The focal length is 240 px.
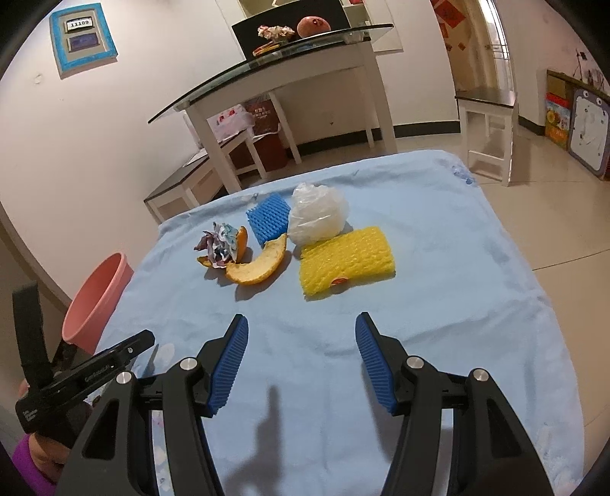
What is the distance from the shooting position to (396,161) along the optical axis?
0.282 metres

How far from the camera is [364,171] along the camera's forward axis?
28.9 centimetres

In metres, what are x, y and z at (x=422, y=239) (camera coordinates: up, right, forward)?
(0.017, 0.106, 0.190)

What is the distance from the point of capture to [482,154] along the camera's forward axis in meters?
0.880

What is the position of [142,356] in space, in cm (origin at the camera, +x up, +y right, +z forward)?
(-11.1, -18.3, 20.5)

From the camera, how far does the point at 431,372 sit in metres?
0.068

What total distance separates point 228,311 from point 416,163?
28.7 cm

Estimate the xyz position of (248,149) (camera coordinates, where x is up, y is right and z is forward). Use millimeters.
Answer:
(840, -427, 1643)

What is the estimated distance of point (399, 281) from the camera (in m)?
0.171

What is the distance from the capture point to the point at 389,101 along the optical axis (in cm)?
143.7

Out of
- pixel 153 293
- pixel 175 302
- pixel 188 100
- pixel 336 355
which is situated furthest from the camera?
pixel 188 100

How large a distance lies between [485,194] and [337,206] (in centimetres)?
115.6

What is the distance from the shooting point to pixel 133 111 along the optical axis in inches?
34.23

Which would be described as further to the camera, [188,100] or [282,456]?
[188,100]

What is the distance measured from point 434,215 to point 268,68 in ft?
2.156

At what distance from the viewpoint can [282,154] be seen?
1.786 meters

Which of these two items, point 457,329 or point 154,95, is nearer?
point 457,329

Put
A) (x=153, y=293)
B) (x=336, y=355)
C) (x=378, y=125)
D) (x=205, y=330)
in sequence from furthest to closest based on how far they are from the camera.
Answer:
(x=378, y=125) → (x=153, y=293) → (x=205, y=330) → (x=336, y=355)

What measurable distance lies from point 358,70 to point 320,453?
1.961 meters

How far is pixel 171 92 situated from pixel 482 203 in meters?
1.820

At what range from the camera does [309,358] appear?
0.498 feet

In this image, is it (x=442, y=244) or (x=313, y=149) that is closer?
(x=442, y=244)

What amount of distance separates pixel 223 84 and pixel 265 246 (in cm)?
66.1
